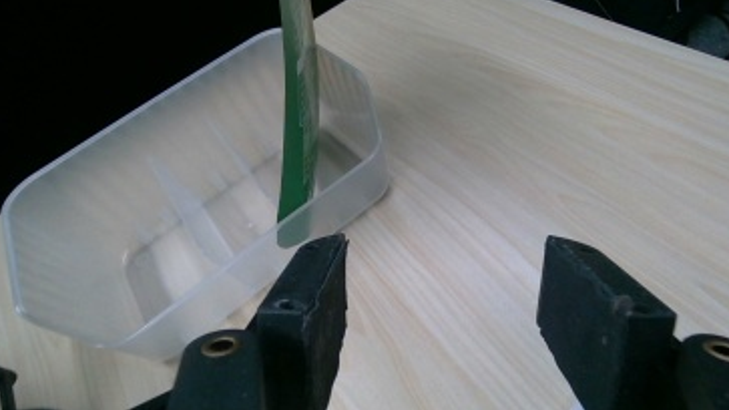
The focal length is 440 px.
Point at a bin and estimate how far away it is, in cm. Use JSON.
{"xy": [175, 224], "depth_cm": 37.7}
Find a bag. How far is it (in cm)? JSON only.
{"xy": [300, 115], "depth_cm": 24.6}
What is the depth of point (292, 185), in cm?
26.7
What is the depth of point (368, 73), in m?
0.441
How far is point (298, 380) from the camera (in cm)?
7.2
